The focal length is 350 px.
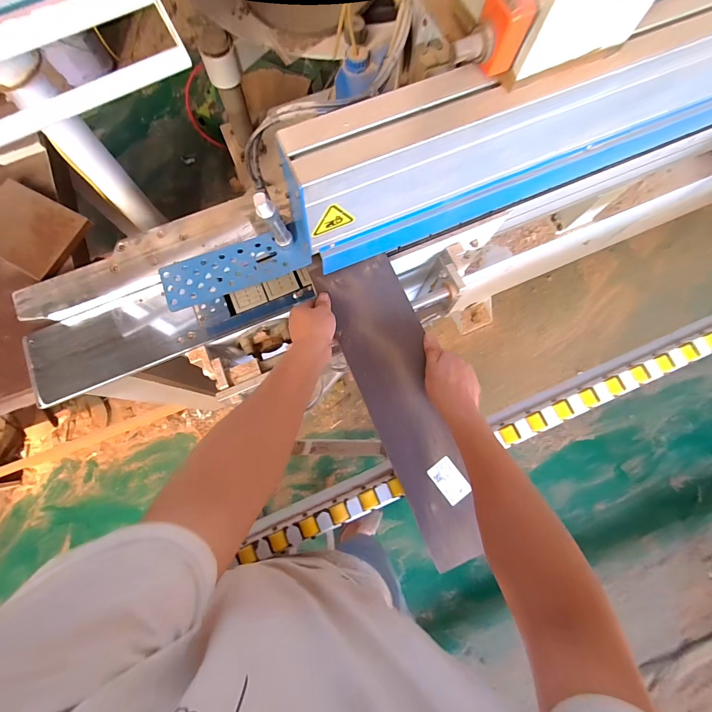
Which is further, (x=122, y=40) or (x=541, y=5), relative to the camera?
(x=122, y=40)

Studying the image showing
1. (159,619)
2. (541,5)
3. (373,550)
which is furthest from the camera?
(373,550)

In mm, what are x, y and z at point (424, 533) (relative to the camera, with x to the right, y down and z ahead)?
(100, 261, 530)

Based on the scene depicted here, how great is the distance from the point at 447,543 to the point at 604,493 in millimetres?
1280

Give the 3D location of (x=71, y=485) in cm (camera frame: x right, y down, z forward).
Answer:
(-110.4, 49.8, 131.6)

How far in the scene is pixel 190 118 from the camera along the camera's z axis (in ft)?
5.309

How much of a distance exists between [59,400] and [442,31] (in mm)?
800

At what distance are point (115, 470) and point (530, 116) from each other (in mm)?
1650

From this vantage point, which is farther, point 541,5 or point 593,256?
point 593,256

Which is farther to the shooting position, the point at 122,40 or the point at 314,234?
the point at 122,40

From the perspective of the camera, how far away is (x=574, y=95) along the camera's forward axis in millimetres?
449

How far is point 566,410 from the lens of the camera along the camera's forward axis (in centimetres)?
58.8

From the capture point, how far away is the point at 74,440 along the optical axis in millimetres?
1295

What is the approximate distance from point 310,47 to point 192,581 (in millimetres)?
946

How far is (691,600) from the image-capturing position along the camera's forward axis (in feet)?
4.309

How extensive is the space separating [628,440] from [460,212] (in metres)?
1.321

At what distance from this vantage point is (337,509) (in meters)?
0.545

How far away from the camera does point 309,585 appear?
386mm

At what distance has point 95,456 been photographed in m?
1.327

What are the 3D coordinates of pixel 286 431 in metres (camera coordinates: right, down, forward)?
(-0.085, 0.091, 0.423)

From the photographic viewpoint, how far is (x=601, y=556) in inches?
55.74

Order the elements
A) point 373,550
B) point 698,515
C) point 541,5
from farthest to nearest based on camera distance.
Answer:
point 698,515, point 373,550, point 541,5

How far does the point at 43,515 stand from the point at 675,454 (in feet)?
8.078
